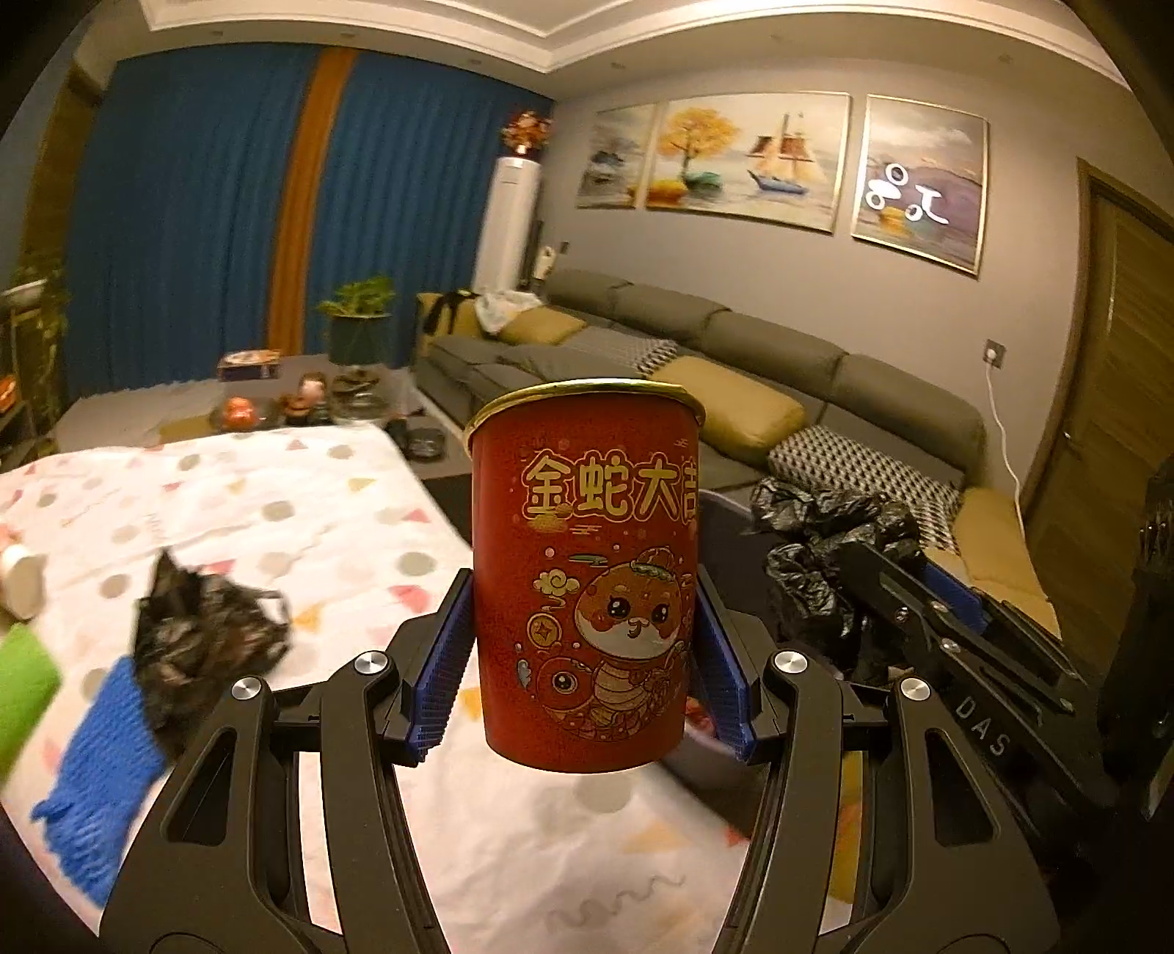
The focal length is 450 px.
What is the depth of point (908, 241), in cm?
128.6
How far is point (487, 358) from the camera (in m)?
2.11
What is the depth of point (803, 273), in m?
1.70
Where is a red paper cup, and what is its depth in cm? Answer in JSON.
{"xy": [587, 579], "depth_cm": 8.2}
